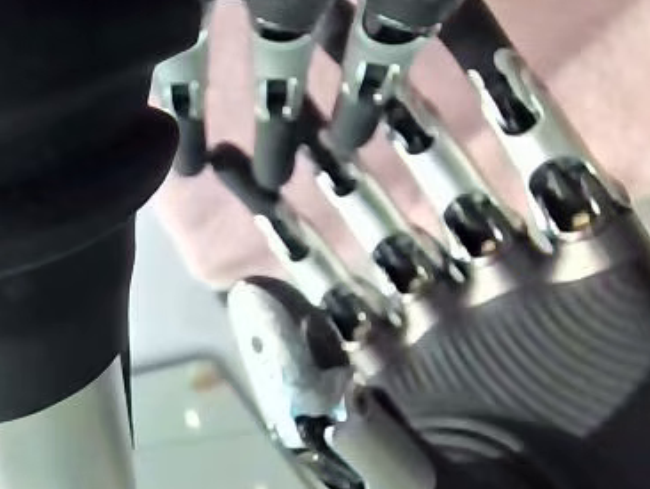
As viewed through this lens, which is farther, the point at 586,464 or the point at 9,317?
the point at 586,464

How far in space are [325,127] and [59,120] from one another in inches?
5.06

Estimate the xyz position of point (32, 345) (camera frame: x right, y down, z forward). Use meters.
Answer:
(-0.036, 0.013, 0.062)

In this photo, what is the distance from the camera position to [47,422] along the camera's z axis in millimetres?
69

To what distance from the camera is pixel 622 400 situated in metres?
0.17

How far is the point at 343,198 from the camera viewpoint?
0.583 feet

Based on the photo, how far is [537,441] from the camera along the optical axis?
16.3 cm

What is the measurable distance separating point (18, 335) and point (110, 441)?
0.094 feet

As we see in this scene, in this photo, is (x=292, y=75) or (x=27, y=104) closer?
(x=27, y=104)

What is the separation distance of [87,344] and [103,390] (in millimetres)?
11

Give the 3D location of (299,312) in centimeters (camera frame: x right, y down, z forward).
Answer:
(-0.7, 1.7, 14.2)

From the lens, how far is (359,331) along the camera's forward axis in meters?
0.17

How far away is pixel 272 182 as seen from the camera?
0.576 ft

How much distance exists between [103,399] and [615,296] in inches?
5.82

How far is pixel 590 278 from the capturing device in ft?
0.57

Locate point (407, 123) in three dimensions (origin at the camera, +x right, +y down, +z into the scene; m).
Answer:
(0.026, -0.039, 0.179)

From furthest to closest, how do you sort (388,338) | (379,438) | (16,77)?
1. (388,338)
2. (379,438)
3. (16,77)

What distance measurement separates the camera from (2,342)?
0.196ft

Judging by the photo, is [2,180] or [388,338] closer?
[2,180]

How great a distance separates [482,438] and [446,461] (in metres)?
0.02

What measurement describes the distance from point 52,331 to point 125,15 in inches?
1.54

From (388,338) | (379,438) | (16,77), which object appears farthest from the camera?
(388,338)

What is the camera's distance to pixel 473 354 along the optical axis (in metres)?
0.17
